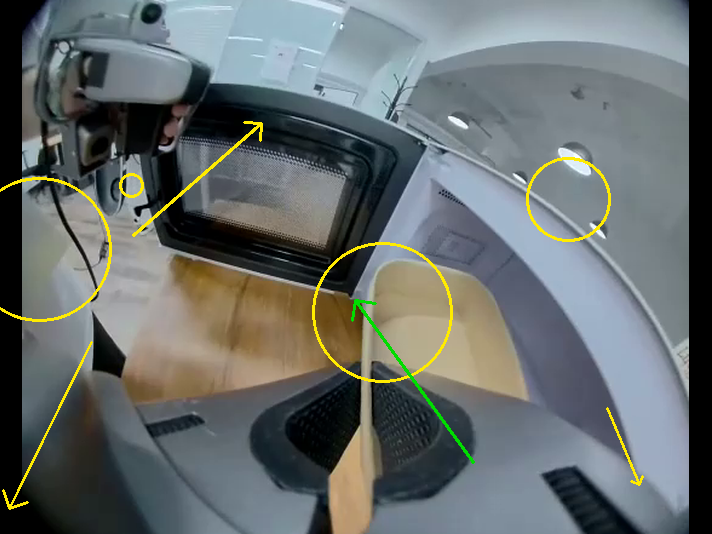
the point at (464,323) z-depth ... 14.5 centimeters.
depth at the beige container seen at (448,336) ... 14.2 centimeters.
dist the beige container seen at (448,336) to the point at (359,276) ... 15.4 centimeters.
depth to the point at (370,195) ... 18.9 centimeters.
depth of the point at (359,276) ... 26.8 centimeters.
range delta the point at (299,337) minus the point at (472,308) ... 8.9 centimeters.
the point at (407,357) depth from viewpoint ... 13.4 centimeters.
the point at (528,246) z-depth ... 7.4 centimeters.
